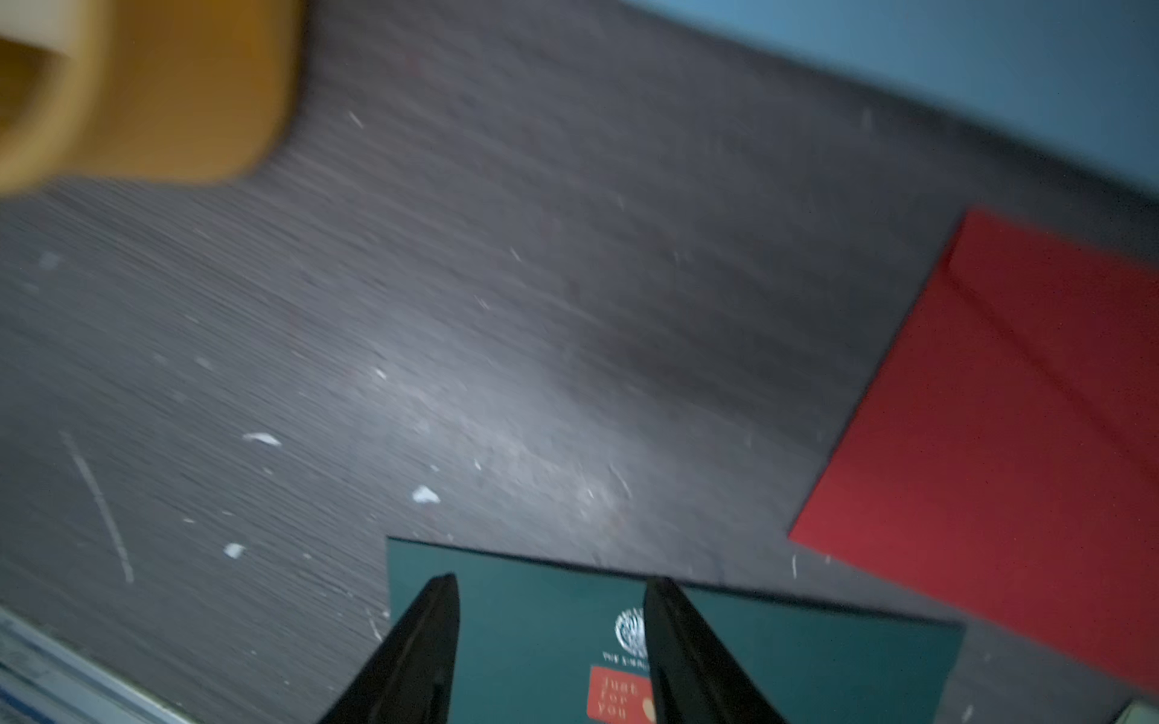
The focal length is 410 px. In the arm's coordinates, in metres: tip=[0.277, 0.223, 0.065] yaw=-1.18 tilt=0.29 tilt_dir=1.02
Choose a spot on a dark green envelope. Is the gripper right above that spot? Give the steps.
Dark green envelope: at (815, 659)
Going straight down, the gripper lands at: (593, 475)
Offset right in the image: about 0.085 m
Offset up in the image: about -0.062 m
Image right, in the arm's axes = (cos(yaw), sin(yaw)) = (cos(-1.18), sin(-1.18)) = (0.381, -0.925)
Image up, in the arm's axes = (-sin(yaw), cos(yaw)) = (0.925, 0.381)
Move = offset right * image right + offset up * image up = 0.085 * (0.381, -0.925) + (-0.062) * (0.925, 0.381) = (-0.025, -0.102) m
New position = tip + move = (0.277, 0.223) + (-0.025, -0.102) = (0.252, 0.121) m
Length of the move = sqrt((-0.025)^2 + (-0.102)^2) = 0.105 m
Lined up (within 0.02 m)? 0.105 >= 0.02, so no
